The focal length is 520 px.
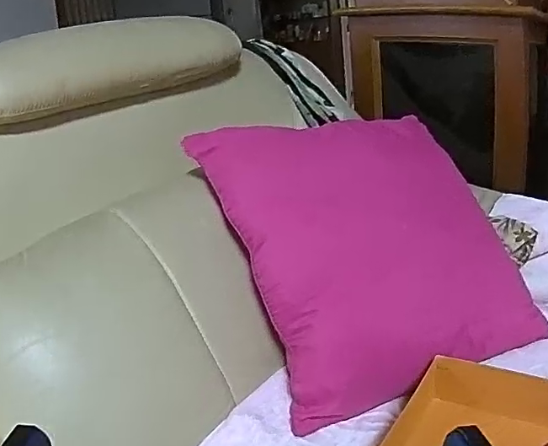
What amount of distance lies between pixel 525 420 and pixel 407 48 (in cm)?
85.4

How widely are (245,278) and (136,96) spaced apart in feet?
1.036

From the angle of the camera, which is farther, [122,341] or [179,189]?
[179,189]

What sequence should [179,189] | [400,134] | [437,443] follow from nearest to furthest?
[437,443]
[179,189]
[400,134]

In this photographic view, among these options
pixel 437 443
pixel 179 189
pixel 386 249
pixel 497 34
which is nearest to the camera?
pixel 437 443

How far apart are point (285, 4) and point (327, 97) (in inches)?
184.88

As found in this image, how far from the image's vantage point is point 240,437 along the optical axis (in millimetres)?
513

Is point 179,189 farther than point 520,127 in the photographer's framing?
No

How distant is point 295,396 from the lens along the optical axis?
541 mm

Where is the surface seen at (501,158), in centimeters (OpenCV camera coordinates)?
(49.2, -14.8, 104.4)

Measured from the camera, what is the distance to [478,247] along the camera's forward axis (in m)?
0.637

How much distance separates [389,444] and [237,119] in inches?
22.42

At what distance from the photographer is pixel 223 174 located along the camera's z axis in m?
0.610

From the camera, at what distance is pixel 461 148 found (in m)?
1.099

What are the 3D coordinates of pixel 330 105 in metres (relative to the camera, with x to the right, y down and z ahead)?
(0.112, -0.233, 1.006)

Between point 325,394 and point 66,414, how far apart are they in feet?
0.883

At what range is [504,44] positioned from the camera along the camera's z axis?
3.087 ft

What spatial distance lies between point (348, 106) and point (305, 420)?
75.7 cm

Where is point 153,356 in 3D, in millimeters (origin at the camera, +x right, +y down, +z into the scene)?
(-126, 138, 517)

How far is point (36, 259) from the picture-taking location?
0.522m

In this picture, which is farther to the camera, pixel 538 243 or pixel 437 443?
pixel 538 243

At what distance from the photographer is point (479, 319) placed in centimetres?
58.2

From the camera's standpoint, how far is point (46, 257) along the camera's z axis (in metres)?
0.526
